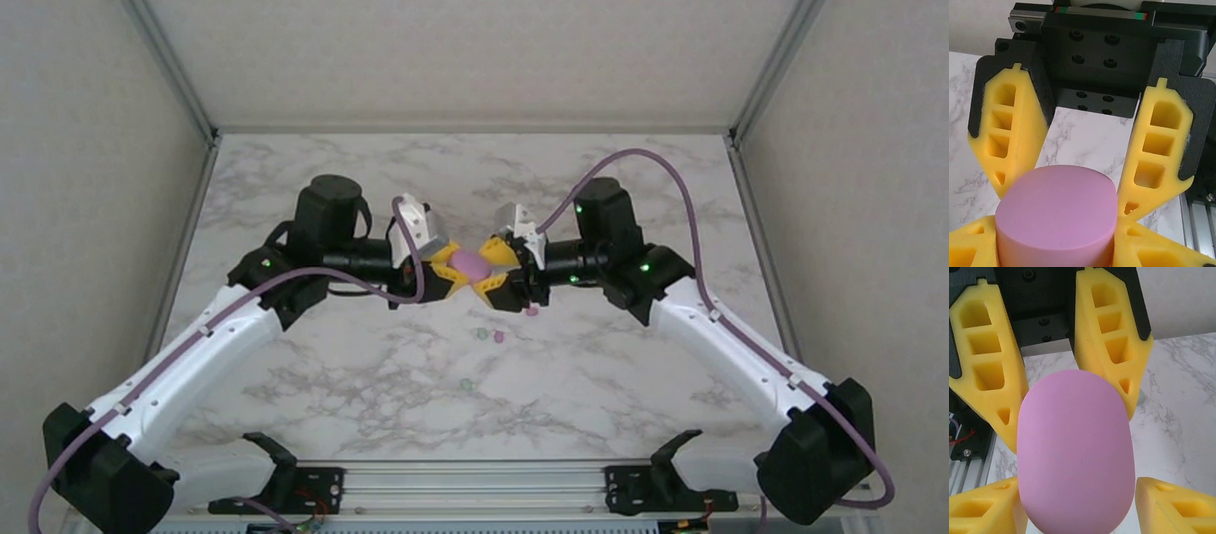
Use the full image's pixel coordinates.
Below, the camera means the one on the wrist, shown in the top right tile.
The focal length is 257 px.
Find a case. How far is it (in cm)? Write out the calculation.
Pixel: (1055, 238)
Opposite edges: (997, 234), (1113, 234)
Apparent size = 1113 - 997 = 116 px
Real size ≈ 3.2 cm
Distance = focal length · real size / apparent size = 257 · 3.2 / 116 = 7.1 cm
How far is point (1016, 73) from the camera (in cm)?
11.5
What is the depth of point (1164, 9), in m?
0.108
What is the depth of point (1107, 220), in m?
0.074
